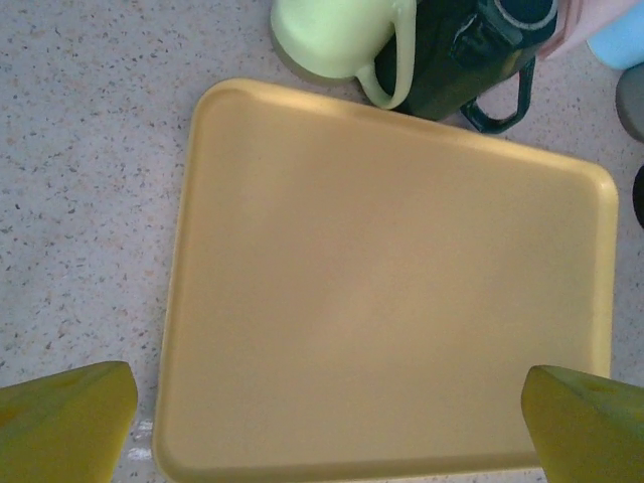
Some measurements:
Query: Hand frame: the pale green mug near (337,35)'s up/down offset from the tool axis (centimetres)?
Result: 7.6 centimeters up
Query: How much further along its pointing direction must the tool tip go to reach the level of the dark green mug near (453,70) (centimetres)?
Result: 20.0 centimeters
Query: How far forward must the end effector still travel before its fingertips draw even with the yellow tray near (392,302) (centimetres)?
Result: 18.0 centimeters
